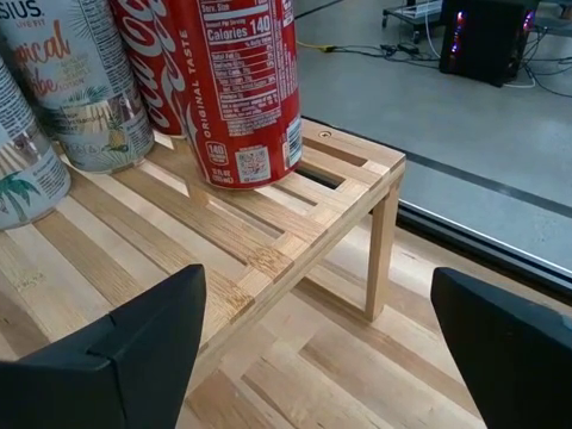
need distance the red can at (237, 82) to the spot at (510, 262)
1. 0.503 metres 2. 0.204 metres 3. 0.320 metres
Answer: 3
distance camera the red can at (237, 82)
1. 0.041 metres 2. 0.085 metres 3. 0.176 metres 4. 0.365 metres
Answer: 3
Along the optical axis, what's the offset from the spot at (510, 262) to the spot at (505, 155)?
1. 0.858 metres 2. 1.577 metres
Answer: 2
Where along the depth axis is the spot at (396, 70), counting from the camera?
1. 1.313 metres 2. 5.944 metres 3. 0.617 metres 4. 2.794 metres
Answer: 4
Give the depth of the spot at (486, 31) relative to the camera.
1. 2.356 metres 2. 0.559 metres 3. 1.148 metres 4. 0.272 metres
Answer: 1
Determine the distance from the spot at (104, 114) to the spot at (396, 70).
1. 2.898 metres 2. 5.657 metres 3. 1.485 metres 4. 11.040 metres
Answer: 1
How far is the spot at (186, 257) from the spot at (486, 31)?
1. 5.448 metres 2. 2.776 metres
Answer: 2
